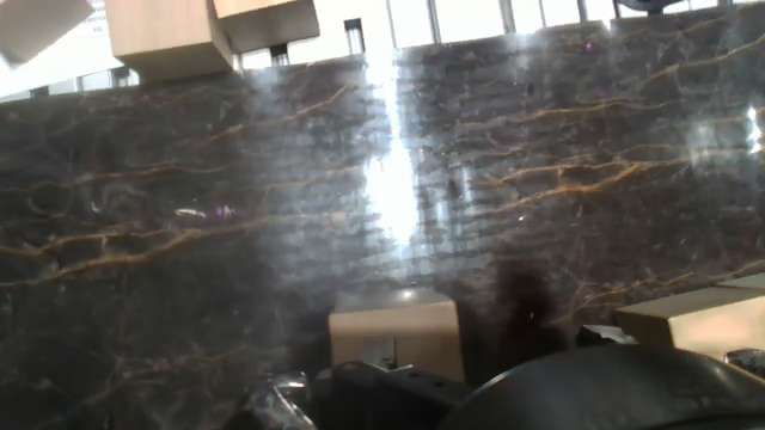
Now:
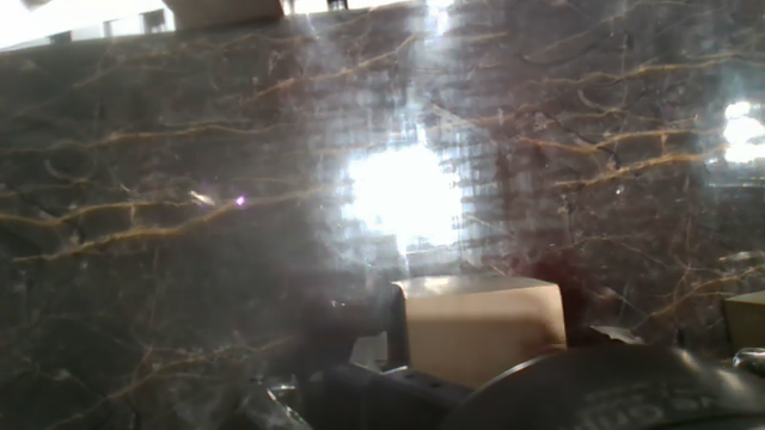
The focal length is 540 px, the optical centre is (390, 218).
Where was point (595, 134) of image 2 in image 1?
[501, 169]
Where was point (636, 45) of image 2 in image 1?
[536, 93]
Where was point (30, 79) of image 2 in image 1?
[13, 128]
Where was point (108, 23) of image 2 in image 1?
[80, 78]
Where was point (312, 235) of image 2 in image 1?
[259, 260]
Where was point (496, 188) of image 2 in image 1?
[418, 216]
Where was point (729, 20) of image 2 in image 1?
[616, 69]
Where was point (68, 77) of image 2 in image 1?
[46, 126]
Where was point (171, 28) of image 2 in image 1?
[136, 82]
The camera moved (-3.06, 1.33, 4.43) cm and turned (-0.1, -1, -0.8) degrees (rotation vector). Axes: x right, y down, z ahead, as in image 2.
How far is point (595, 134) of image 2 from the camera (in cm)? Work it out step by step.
Same point in image 1: (501, 169)
Lens distortion: small
Corrected for the turn = (501, 169) rotated by (0.1, 1, 0.8) degrees = (512, 169)
Disparity in x = 512 - 595 = -83 px
Pixels from centre = 512 - 390 = 122 px
Depth = (focal length · move right - pixels from centre · move ahead) / disparity = (540 · (-3.06) - 122 · 4.43) / (-83) = (-1652.4 - 540.46) / (-83) = -2192.86 / (-83) = 26.4 cm
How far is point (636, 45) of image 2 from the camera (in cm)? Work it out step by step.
Same point in image 1: (536, 93)
Lens distortion: small
Corrected for the turn = (536, 93) rotated by (0.1, 1, 0.8) degrees = (548, 94)
Disparity in x = 548 - 636 = -88 px
Pixels from centre = 548 - 390 = 158 px
Depth = (focal length · move right - pixels from centre · move ahead) / disparity = (540 · (-3.06) - 158 · 4.43) / (-88) = (-1652.4 - 699.94) / (-88) = -2352.34 / (-88) = 26.7 cm
